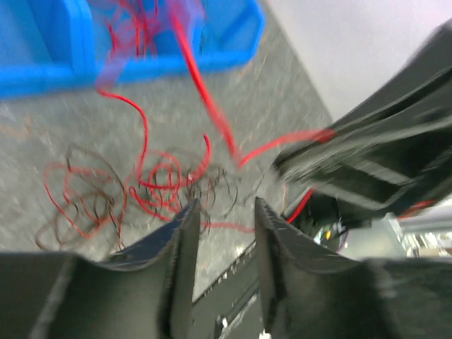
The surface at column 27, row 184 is 0.0 centimeters above the work surface.
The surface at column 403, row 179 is 30.4 centimeters above the work surface.
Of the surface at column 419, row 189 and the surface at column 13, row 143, the surface at column 419, row 189 is higher.
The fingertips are 25.1 centimeters off the work surface.
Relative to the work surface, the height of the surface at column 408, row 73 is 32.6 centimeters.
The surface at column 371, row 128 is 31.0 centimeters above the work surface.
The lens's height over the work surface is 37.3 centimeters.
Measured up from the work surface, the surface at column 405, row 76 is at 32.5 centimeters.
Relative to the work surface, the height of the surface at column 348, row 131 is 30.1 centimeters.
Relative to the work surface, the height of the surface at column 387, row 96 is 31.7 centimeters.
